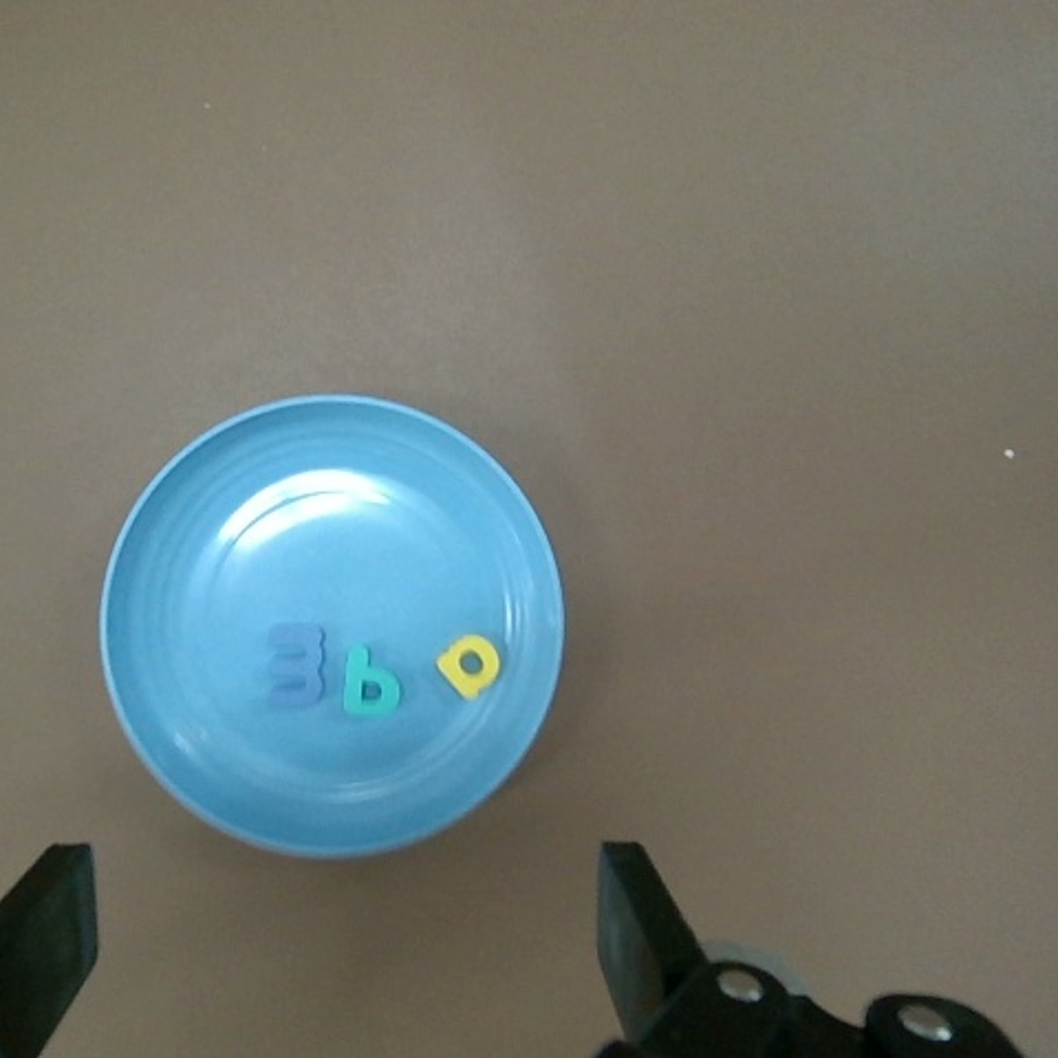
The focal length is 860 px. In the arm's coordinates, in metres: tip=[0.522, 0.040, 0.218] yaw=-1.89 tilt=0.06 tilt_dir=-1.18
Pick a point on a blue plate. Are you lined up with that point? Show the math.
Blue plate: pixel (336, 596)
Going straight down, the gripper lands at: (358, 655)
Offset right in the image ≈ -0.010 m
Offset up in the image ≈ 0.026 m
Image right, in the arm's axes = (cos(yaw), sin(yaw)) = (cos(-1.89), sin(-1.89)) = (-0.314, -0.949)
Image up, in the arm's axes = (-sin(yaw), cos(yaw)) = (0.949, -0.314)
Move = offset right * image right + offset up * image up = -0.010 * (-0.314, -0.949) + 0.026 * (0.949, -0.314) = (0.028, 0.001) m
Goal = tip + move = (0.522, 0.040) + (0.028, 0.001) = (0.550, 0.041) m
Distance to move = sqrt(0.028^2 + 0.001^2) = 0.028 m
Lined up (within 0.02 m)? 0.028 >= 0.02, so no
